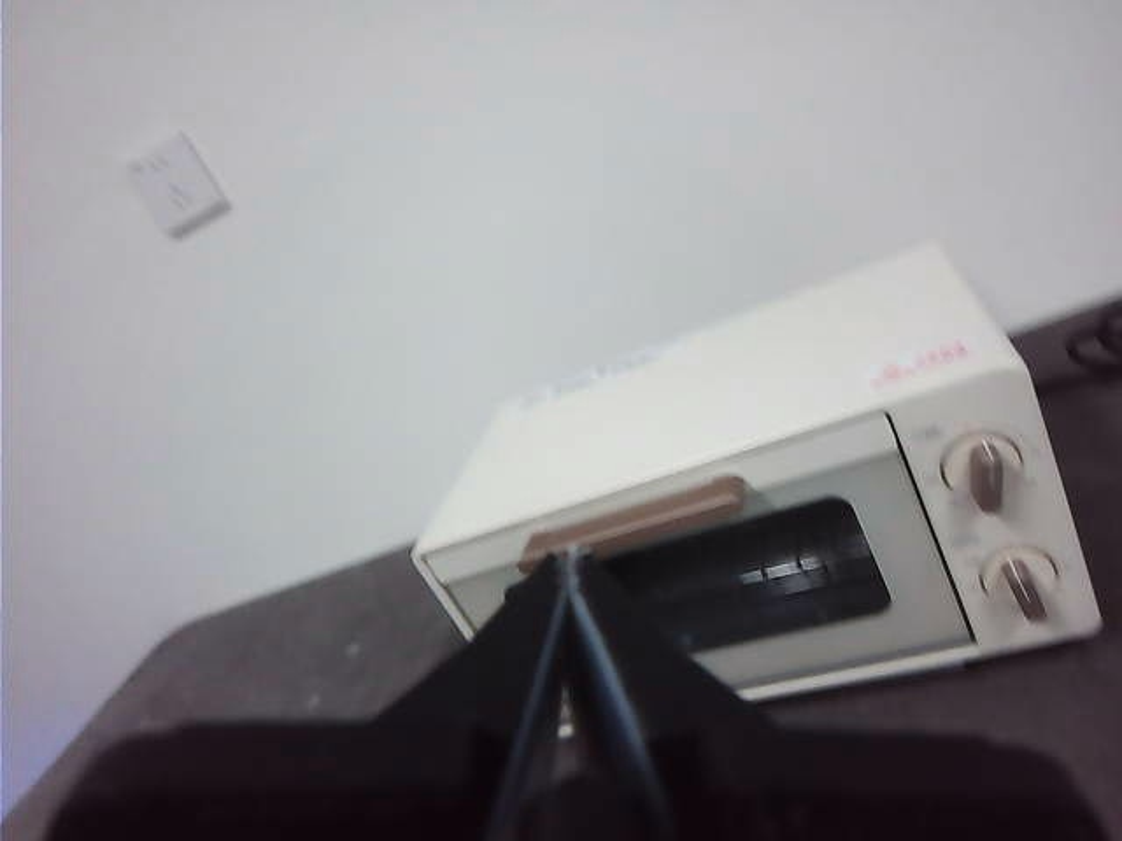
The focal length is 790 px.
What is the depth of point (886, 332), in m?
0.455
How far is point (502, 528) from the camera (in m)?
0.475
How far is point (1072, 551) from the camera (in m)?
0.409
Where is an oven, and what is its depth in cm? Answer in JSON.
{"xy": [789, 475], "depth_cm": 42.1}
